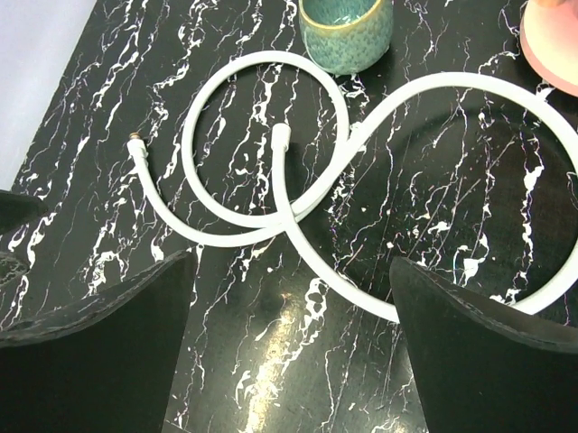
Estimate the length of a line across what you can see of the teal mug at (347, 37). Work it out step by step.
Physical span ≈ 10.0 cm
Opposite edges: (302, 37), (390, 37)
Apparent span = 390 - 302 = 88 px
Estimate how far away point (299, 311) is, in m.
0.385
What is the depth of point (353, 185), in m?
0.404
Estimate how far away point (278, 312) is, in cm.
39.1
